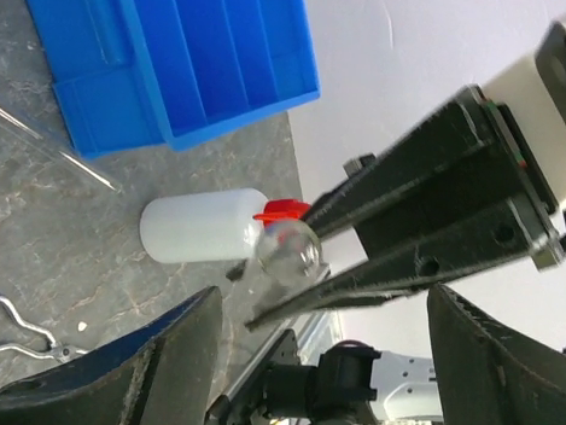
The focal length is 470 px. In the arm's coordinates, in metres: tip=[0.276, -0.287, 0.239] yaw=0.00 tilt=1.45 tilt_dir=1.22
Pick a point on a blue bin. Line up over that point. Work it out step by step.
Blue bin: pixel (175, 45)
Where the gripper would land: left of the picture
Error right in the picture ~ 0.113 m
Error up in the picture ~ 0.242 m
Picture right, in the arm's axes = (cos(yaw), sin(yaw)) = (cos(0.00), sin(0.00)) = (1.000, 0.000)
Picture up, in the arm's axes = (-sin(yaw), cos(yaw)) = (0.000, 1.000)
Move = error right * picture right + error up * picture up = 0.113 * (1.000, 0.000) + 0.242 * (0.000, 1.000) = (0.113, 0.242) m
New position = tip + move = (0.276, -0.287) + (0.113, 0.242) = (0.389, -0.045) m
Length of the move = sqrt(0.113**2 + 0.242**2) = 0.267 m
Already lined up (within 0.02 m)? 0.267 >= 0.02, so no
